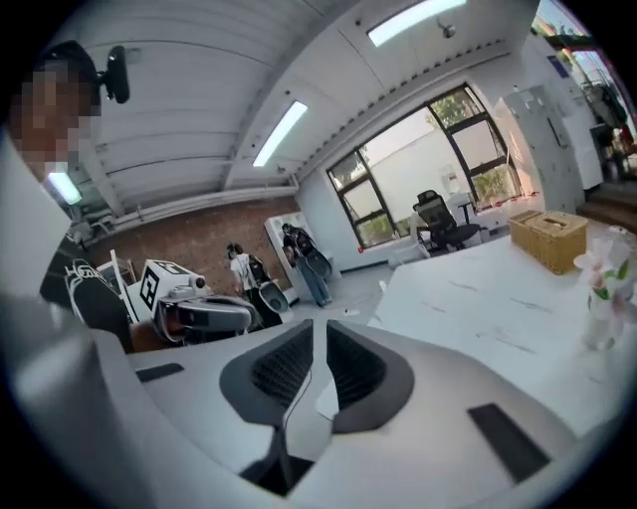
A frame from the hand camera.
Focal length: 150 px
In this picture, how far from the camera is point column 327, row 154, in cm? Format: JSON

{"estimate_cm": 305.7}

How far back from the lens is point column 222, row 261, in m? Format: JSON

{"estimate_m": 2.563}

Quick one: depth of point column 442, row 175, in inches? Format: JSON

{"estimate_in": 72.7}

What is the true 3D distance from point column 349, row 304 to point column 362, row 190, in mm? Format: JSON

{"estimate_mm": 2529}

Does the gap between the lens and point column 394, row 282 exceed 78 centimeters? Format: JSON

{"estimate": false}

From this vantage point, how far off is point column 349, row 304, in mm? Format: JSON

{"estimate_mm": 2263}

